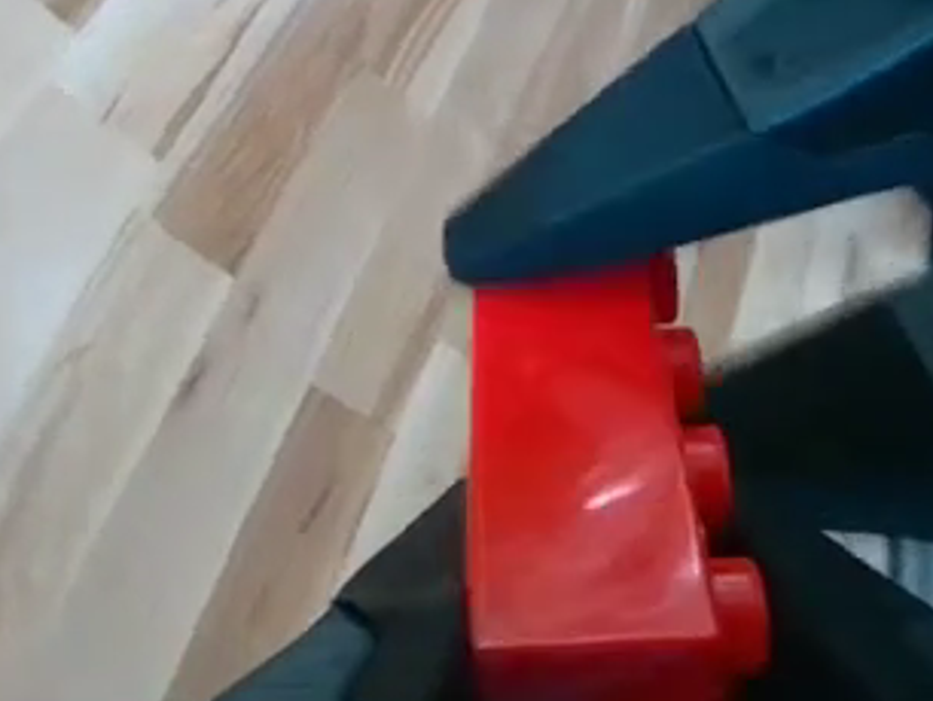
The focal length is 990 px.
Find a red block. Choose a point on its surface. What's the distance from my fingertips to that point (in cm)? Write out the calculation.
Where the fingertips would meet: at (600, 532), depth ≈ 11.0 cm
Red block: at (614, 620), depth ≈ 7.8 cm
Forward = object depth − fingertip depth = 7.8 − 11.0 = -3.2 cm
Right of the fingertips ≈ -0.2 cm
Down from the fingertips ≈ 0.2 cm
Distance = √(forward² + right² + down²) = √((-3.2)² + (-0.2)² + 0.2²) = 3.2 cm
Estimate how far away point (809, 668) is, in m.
0.070
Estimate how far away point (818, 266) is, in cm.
62.9
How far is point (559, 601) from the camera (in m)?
0.080
